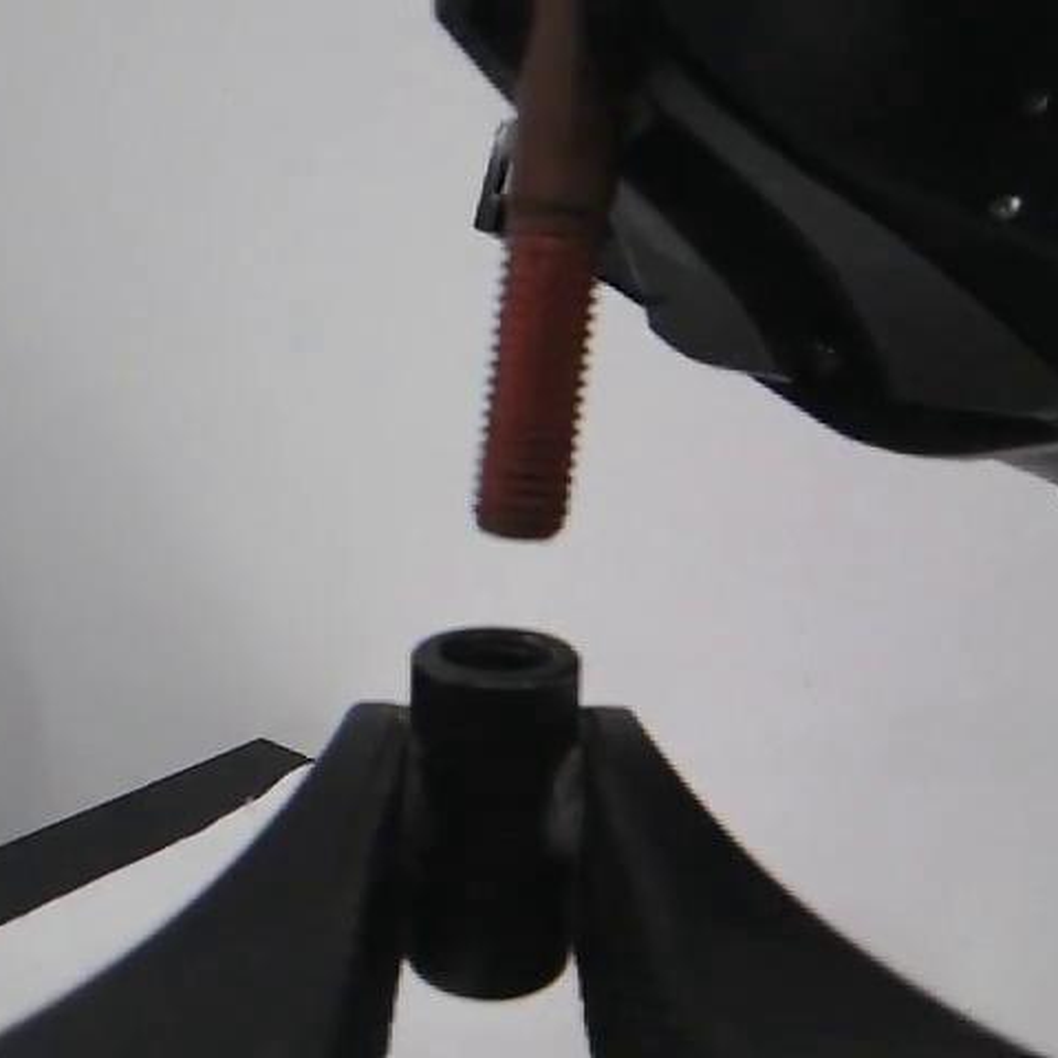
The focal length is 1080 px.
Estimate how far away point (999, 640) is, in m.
0.63
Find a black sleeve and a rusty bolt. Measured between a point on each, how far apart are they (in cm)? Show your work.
Black sleeve: pixel (492, 770), depth ≈ 10.1 cm
Rusty bolt: pixel (538, 406), depth ≈ 8.1 cm
Offset in the image plane ≈ 3.3 cm
Depth offset = 10.1 − 8.1 = 2.0 cm
Straight-line distance = √(offset in the image plane² + depth offset²) = √(3.3² + 2.0²) = 3.9 cm
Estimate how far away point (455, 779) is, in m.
0.10
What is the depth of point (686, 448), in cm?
69.3
